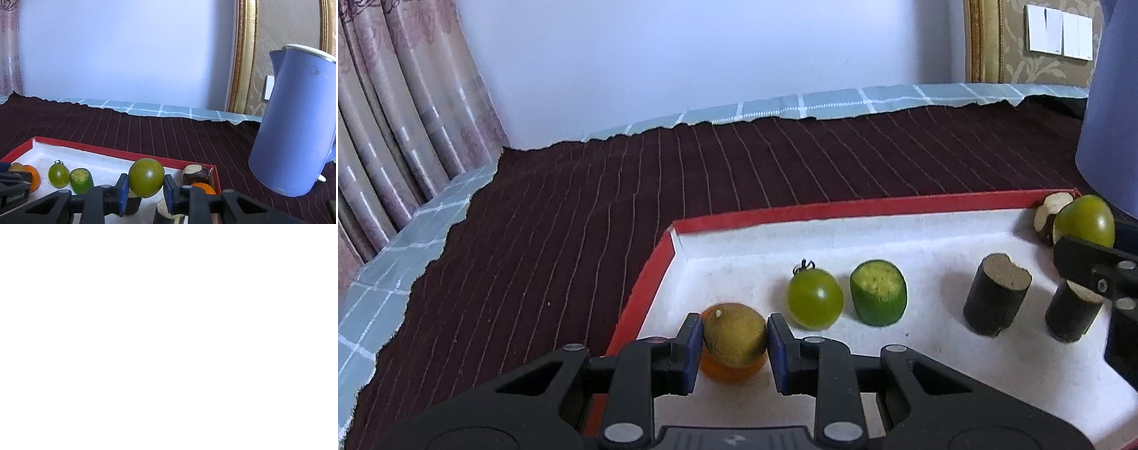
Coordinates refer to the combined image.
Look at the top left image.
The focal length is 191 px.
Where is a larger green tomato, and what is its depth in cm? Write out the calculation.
Position in the image: (146, 177)
Endpoints: (146, 158), (146, 198)
Size in pixels = 198 - 158 = 40 px
Physical size ≈ 3.0 cm
Depth = focal length × physical size / size in pixels = 191 × 3.0 / 40 = 14.3 cm
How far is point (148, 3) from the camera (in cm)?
66.3
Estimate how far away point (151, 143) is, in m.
0.375
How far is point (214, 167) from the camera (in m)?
0.254
